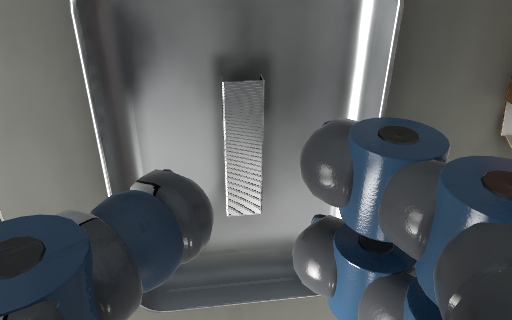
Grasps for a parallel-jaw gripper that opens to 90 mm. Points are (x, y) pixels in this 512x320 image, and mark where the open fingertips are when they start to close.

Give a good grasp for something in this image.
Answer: [[191, 148], [293, 142]]

